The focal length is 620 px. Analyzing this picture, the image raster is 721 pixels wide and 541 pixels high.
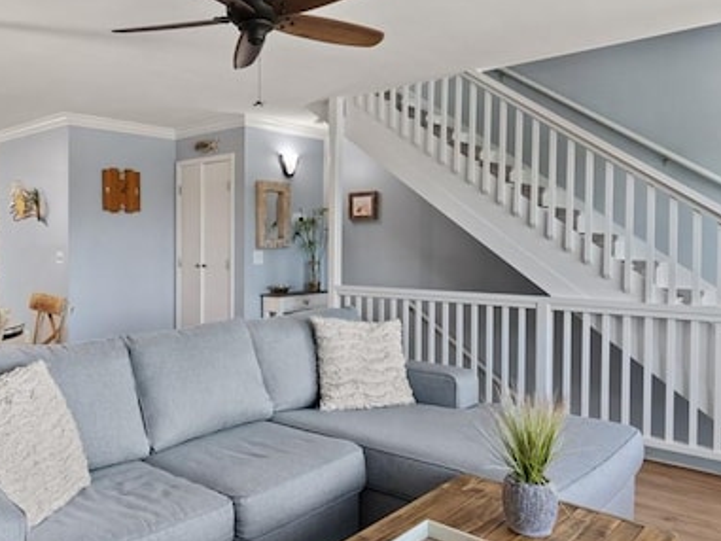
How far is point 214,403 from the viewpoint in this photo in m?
2.59

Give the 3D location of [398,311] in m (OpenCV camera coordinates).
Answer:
(0.27, 0.31, 4.91)

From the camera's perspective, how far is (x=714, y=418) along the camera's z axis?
374 cm

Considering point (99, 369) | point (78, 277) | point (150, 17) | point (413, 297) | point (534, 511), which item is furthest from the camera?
point (78, 277)

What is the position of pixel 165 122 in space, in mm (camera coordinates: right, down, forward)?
(-1926, -1467, 5903)

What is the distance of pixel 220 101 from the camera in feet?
16.7

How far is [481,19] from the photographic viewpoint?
11.2 ft

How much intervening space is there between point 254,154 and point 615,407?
375cm

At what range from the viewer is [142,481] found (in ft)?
6.70

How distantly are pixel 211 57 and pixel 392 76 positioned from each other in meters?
1.33

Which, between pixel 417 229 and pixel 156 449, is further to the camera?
pixel 417 229

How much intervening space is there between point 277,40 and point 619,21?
1.88 m

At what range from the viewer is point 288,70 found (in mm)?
4294

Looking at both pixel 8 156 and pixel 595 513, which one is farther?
pixel 8 156

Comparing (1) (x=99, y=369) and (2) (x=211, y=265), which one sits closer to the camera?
(1) (x=99, y=369)

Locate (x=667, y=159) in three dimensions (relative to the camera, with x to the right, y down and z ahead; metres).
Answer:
(2.18, -0.81, 4.82)

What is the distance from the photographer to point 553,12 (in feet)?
11.0

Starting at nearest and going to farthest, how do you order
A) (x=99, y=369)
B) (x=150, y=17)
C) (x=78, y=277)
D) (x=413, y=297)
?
(x=99, y=369), (x=150, y=17), (x=413, y=297), (x=78, y=277)

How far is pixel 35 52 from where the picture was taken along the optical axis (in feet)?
11.8

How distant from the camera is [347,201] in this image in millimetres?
6631

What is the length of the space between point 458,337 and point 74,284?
11.5ft

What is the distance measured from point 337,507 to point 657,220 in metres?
3.50

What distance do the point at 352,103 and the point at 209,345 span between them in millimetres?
3099
